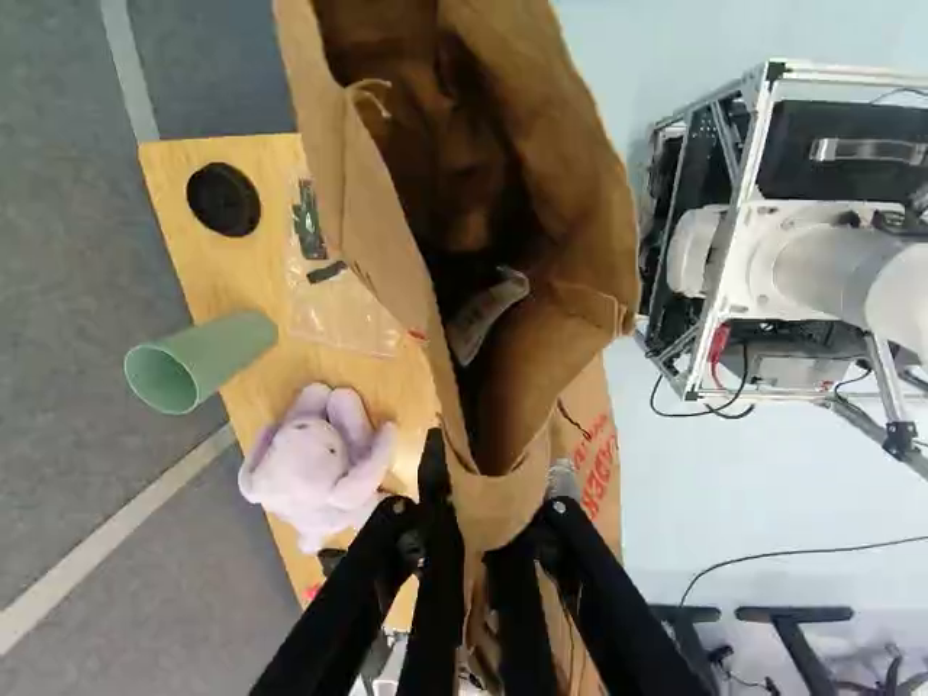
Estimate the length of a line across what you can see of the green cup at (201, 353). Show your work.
Physical span ≈ 8.4 cm
Edges: (192, 326), (214, 391)
Span in pixels = √((214 − 192)² + (391 − 326)²) = 69 px
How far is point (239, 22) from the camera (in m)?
0.664
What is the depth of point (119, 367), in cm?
45.9
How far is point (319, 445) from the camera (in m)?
0.460
